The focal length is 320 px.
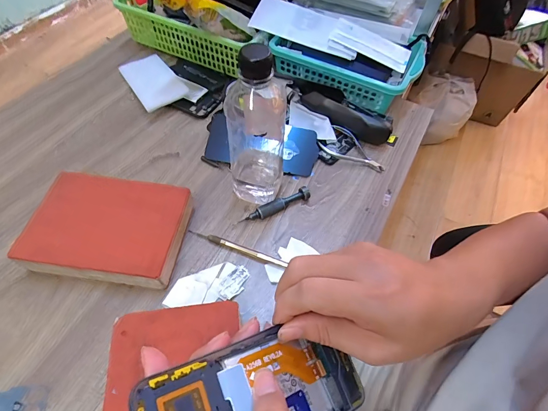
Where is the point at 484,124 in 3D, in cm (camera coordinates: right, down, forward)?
(101.3, -39.1, 154.7)

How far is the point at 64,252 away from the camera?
330 millimetres

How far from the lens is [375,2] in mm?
530

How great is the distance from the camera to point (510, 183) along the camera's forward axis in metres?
1.413

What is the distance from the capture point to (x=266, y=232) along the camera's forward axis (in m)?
0.398

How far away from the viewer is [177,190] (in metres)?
0.380

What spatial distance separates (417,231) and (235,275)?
106.9 centimetres

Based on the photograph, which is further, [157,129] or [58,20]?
[58,20]

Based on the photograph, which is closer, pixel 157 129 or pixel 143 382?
pixel 143 382

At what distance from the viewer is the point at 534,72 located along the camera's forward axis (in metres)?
1.318

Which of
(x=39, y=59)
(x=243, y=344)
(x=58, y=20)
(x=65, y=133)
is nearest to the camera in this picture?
(x=243, y=344)

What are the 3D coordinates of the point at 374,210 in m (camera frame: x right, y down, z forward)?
(0.133, 0.006, 0.423)

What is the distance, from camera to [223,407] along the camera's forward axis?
199 millimetres

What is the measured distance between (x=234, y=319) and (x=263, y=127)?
211mm

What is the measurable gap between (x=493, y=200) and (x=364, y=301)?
143.1cm

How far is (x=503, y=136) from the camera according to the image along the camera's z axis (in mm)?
1546

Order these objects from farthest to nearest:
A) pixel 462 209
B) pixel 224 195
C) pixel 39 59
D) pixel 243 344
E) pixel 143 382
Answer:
pixel 39 59 → pixel 462 209 → pixel 224 195 → pixel 243 344 → pixel 143 382

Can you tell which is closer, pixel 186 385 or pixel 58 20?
pixel 186 385

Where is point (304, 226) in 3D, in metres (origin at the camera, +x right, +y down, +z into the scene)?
(0.038, 0.026, 0.403)

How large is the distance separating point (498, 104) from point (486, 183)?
15.09 inches

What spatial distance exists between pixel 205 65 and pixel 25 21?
2.043 meters

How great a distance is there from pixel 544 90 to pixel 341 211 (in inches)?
77.54

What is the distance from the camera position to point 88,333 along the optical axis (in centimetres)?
32.7
